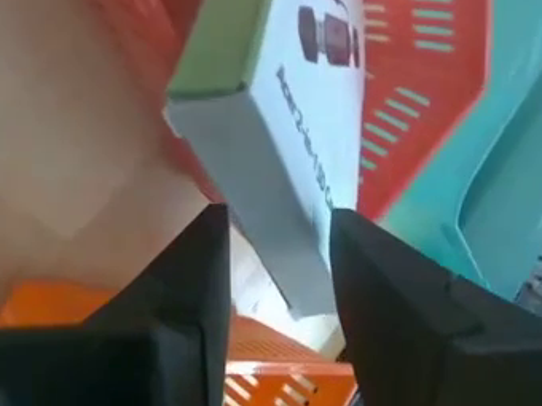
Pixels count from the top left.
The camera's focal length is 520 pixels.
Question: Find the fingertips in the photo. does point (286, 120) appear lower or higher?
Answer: Higher

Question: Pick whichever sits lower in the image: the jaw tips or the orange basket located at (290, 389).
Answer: The orange basket located at (290, 389)

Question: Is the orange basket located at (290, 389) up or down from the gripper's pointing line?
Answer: Down

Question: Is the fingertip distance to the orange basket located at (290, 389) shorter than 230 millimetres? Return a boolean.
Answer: True

